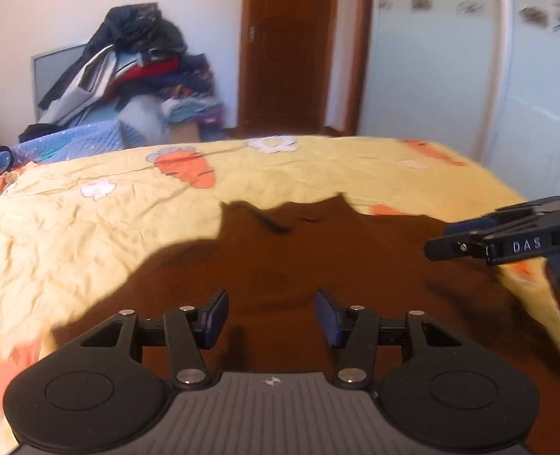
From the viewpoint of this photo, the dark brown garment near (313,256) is 10.0 in away.
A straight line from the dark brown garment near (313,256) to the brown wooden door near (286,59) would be 93.0 in long.
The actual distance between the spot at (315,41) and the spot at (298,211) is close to 96.2 in.
